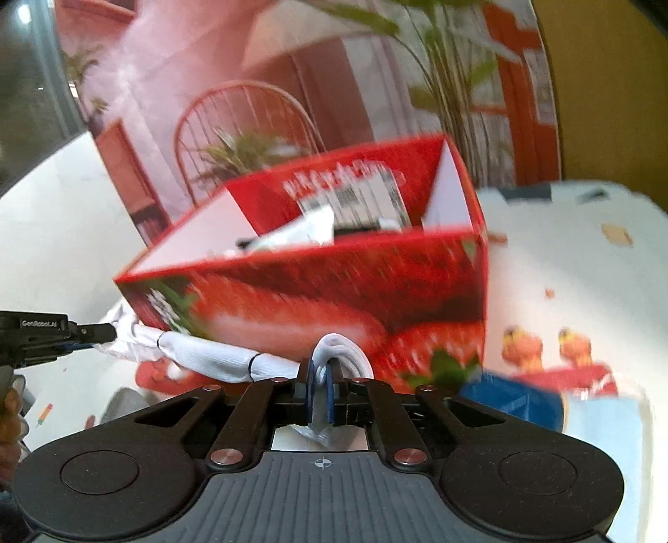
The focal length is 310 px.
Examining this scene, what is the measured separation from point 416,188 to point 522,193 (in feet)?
0.741

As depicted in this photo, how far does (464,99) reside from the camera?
0.459 meters

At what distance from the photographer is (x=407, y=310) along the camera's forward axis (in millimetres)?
167

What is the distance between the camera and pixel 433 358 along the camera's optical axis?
18.5 centimetres

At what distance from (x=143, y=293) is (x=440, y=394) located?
0.827 ft

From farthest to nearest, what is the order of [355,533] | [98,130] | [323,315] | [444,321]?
[98,130]
[323,315]
[444,321]
[355,533]

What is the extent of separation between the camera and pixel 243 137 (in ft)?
2.119

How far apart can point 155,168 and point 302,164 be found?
640 mm

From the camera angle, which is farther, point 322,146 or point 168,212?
point 168,212

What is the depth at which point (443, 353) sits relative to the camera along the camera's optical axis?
0.180 metres

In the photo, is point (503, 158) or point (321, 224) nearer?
point (321, 224)

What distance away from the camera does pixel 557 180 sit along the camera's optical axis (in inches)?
18.63

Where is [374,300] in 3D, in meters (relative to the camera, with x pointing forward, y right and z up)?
(0.169, 0.029, -0.005)

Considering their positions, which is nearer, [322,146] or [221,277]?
[221,277]

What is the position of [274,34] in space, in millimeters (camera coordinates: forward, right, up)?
(467, -94, 521)

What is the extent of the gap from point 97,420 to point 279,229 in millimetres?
357

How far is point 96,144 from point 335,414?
1123 mm

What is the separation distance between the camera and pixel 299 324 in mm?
200

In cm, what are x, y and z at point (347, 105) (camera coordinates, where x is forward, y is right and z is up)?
(54.5, 5.4, 37.3)

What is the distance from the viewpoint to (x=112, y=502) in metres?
0.035

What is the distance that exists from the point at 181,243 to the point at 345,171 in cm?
20.9

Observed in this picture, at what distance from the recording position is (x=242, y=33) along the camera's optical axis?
47.5 cm

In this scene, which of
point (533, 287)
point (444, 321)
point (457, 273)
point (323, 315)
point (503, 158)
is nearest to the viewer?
point (457, 273)
